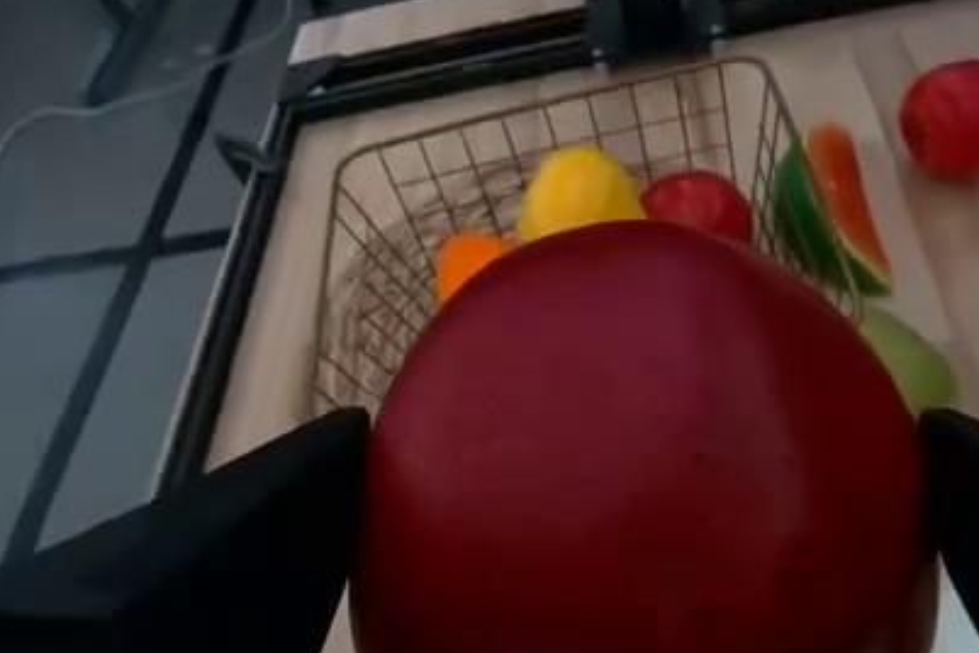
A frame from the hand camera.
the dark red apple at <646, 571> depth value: 78 millimetres
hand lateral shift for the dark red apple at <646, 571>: 4 millimetres to the left
